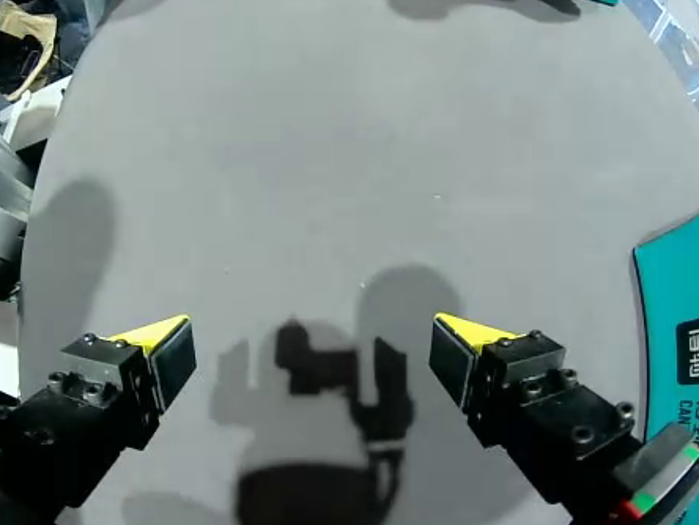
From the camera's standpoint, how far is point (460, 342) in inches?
3.64

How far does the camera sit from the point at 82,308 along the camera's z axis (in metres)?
0.223

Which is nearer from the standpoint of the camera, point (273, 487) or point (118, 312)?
point (273, 487)

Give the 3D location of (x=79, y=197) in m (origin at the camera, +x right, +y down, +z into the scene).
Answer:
(-0.263, -0.052, 0.244)

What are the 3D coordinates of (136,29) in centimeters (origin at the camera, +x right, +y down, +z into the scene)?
(-28.5, -30.4, 29.8)

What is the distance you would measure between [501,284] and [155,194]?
0.289 m

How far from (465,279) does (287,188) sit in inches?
5.92

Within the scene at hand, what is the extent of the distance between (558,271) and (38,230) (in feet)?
1.615

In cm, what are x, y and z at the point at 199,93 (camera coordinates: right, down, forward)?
(-14.5, -16.0, 26.9)

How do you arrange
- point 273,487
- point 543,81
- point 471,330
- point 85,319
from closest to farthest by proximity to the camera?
point 471,330 → point 273,487 → point 85,319 → point 543,81

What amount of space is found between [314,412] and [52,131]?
42.3cm

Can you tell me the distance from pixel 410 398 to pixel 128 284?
0.759 ft

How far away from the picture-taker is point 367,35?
0.933 feet

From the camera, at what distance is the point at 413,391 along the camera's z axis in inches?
8.53

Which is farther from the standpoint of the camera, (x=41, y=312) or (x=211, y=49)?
(x=211, y=49)

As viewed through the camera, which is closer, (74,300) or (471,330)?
(471,330)

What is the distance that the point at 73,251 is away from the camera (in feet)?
0.765

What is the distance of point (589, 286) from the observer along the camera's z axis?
0.230 meters

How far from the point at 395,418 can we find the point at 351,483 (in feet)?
0.192

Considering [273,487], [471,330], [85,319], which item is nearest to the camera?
[471,330]

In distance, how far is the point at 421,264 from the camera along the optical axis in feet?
0.774

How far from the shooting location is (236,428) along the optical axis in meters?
0.209

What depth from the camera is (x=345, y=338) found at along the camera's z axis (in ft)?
0.738
